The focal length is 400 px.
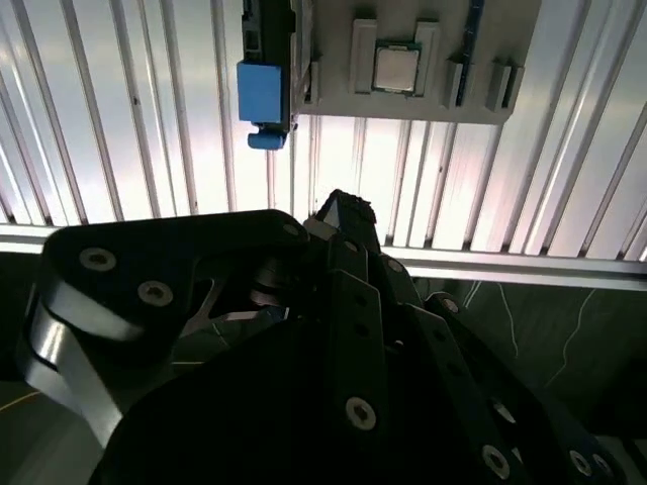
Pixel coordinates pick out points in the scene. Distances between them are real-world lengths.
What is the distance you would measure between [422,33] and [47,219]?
0.41 m

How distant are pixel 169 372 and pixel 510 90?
1.054ft

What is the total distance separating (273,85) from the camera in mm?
186

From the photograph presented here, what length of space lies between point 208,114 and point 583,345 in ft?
5.78

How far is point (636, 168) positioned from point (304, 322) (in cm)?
40.7

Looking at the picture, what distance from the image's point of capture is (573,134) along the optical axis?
1.145ft

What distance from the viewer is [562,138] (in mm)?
351

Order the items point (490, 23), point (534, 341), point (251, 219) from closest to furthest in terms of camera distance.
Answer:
point (251, 219)
point (490, 23)
point (534, 341)

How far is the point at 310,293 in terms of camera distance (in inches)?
4.34

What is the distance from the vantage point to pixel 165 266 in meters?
0.08

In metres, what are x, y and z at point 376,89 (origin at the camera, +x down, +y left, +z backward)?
(-0.123, -0.045, -0.326)

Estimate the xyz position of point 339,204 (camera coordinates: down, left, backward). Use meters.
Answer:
(-0.014, -0.007, -0.156)

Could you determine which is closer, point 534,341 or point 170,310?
point 170,310

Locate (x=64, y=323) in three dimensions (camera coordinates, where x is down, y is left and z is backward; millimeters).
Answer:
(15, 45, -70)

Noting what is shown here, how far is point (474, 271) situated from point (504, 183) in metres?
0.10

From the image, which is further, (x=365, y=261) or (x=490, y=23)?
(x=490, y=23)

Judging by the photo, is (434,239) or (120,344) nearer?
(120,344)

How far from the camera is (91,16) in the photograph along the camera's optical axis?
1.045ft

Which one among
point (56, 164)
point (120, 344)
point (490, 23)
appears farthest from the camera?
point (56, 164)

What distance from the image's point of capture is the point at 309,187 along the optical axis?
0.39 metres

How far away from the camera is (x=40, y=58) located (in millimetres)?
337

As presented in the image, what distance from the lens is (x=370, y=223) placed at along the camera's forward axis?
0.15m

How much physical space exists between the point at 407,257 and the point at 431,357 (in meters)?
0.34
